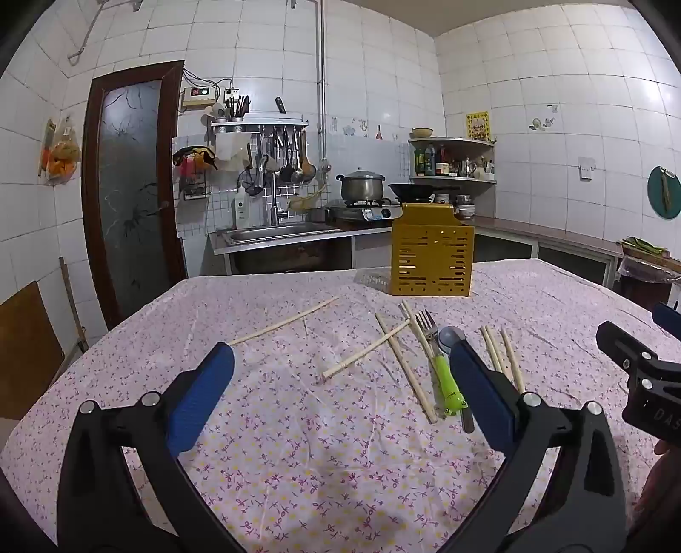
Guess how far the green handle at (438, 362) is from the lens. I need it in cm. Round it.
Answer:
25cm.
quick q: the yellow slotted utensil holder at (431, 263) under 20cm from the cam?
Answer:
Nope.
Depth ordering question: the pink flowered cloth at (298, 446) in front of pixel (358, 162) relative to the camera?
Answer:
Yep.
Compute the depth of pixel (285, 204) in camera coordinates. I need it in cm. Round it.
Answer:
152cm.
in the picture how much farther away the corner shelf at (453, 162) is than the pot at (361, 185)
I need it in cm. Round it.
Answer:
54cm.
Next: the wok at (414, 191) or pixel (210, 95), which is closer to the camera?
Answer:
Pixel (210, 95).
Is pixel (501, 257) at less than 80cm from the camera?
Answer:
Nope.
